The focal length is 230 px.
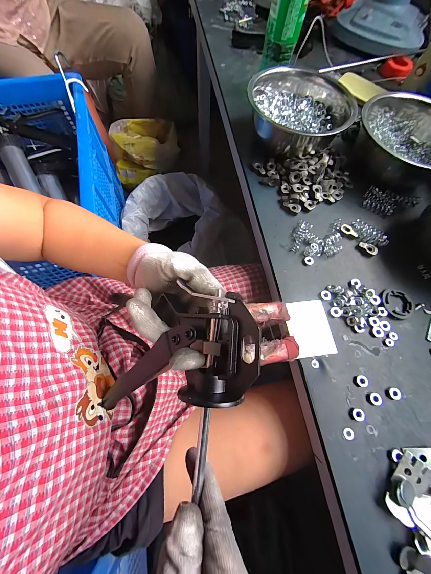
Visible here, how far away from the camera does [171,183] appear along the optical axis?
0.80m

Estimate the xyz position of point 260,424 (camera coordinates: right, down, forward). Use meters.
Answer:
(0.063, 0.190, 0.315)

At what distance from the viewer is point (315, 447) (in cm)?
29.3

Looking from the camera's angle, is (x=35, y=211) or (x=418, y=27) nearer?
(x=35, y=211)

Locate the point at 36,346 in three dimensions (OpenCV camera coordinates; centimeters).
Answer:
(-15.8, 5.2, 19.9)

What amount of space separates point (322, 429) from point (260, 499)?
0.74m

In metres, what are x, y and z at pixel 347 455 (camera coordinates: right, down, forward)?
(0.151, 0.193, 0.260)

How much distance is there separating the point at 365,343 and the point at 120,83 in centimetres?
140.7

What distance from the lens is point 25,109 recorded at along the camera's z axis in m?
0.65

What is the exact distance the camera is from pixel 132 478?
28.1 centimetres

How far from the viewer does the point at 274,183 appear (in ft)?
1.30

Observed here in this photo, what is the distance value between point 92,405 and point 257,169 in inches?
16.77

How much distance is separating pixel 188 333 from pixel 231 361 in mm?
41

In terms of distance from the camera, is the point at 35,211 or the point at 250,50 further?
the point at 250,50

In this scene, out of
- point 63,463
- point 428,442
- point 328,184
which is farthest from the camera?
point 328,184

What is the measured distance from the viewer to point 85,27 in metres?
0.77

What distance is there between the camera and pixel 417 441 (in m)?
0.27

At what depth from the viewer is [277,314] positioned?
0.29 meters

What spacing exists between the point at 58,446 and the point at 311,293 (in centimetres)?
32.3

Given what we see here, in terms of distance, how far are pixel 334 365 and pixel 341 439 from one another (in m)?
0.08

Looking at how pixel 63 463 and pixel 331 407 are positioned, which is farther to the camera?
pixel 331 407

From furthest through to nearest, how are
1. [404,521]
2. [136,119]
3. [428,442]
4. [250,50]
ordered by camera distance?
1. [136,119]
2. [250,50]
3. [428,442]
4. [404,521]

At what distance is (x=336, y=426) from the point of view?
270 mm
